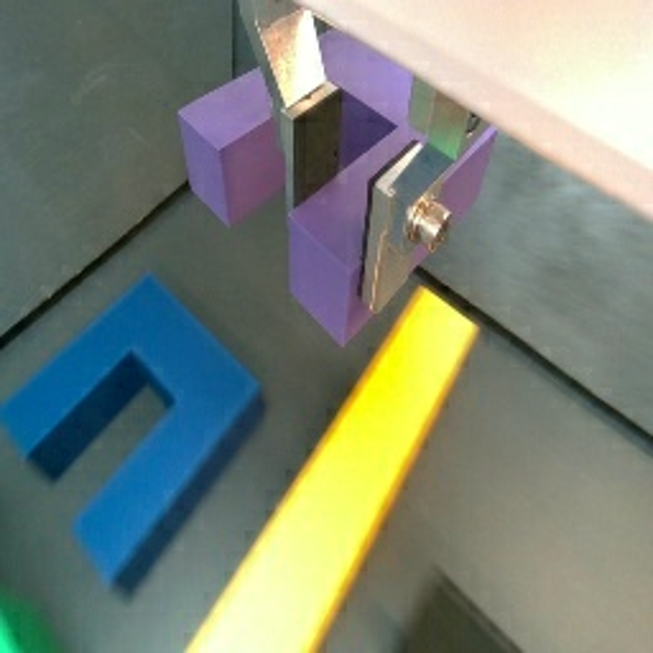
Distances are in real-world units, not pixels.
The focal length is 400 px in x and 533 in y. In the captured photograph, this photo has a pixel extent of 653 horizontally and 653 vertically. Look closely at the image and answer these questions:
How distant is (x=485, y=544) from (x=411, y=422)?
0.070 metres

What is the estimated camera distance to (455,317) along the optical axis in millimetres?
243

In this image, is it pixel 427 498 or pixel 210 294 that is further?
pixel 210 294

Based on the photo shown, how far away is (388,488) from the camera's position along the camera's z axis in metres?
0.194

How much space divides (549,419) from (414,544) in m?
0.114

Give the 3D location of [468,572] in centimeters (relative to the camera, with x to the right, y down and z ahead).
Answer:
(8.0, 9.8, 21.4)

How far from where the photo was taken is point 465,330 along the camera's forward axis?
0.785ft

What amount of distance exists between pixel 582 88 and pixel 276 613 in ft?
0.556

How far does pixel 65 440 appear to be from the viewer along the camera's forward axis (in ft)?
0.711

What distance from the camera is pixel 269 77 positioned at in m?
0.138

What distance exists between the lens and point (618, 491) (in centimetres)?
23.8

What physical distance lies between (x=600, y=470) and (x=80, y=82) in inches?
15.58

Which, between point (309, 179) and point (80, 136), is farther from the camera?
point (80, 136)

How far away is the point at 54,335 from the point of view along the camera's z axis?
0.878 feet

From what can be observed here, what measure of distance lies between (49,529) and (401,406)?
0.642ft

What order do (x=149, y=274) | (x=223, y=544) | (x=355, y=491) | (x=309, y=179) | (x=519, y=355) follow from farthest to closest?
(x=519, y=355) → (x=149, y=274) → (x=223, y=544) → (x=355, y=491) → (x=309, y=179)

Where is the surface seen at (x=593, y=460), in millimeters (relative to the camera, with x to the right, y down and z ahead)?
(171, 61, 246)

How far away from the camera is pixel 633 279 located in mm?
248

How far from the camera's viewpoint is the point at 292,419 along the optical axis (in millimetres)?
249

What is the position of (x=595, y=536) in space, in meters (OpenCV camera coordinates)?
(0.158, 0.089, 0.225)

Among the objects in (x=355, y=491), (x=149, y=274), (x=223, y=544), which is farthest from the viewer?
(x=149, y=274)

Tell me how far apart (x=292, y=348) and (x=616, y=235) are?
0.215 metres

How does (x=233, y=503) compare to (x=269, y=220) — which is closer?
(x=233, y=503)
